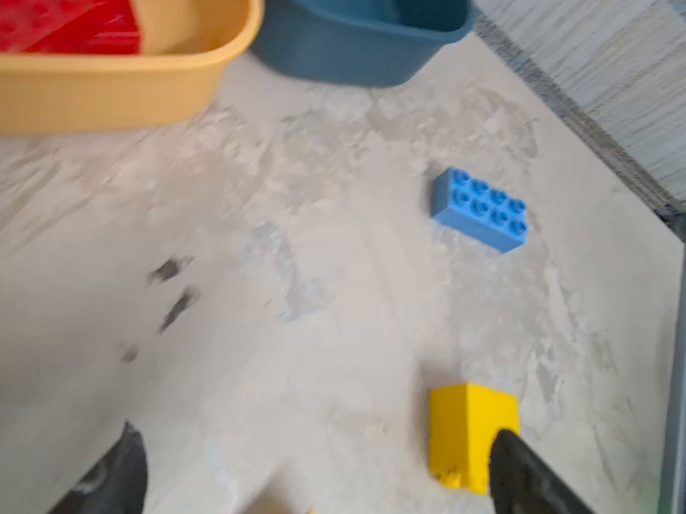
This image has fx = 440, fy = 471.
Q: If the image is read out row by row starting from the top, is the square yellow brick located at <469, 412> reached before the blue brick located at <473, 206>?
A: no
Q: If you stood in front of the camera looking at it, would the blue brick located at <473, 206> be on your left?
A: yes
